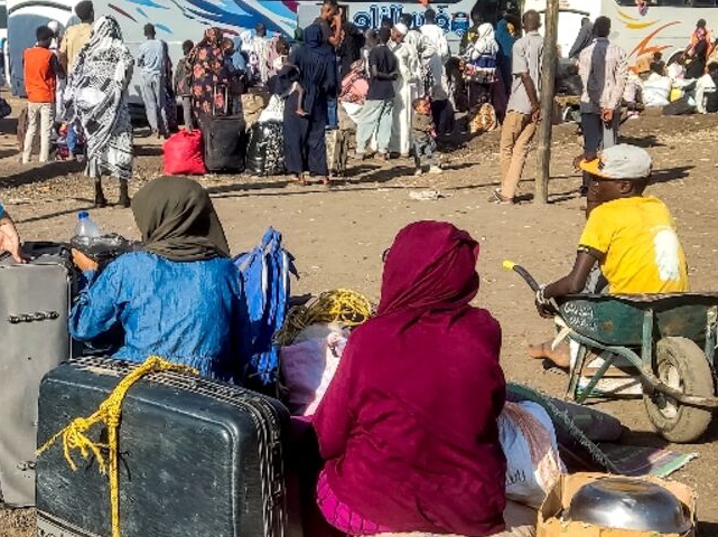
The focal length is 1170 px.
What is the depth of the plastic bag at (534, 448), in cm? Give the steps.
Edge pixels: (526, 400), (538, 509)
Actual size: about 34.8 cm
Apparent size = sqrt((538 - 526)^2 + (509 - 400)^2) = 110 px
Distance from the camera = focal length * actual size / apparent size = 1170 * 34.8 / 110 = 370.1 cm
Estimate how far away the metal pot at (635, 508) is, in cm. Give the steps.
Edge pixels: (565, 510), (691, 522)
Actual size: about 35.9 cm
Apparent size = sqrt((691 - 565)^2 + (522 - 510)^2) = 127 px
Distance from the camera = focal length * actual size / apparent size = 1170 * 35.9 / 127 = 330.7 cm
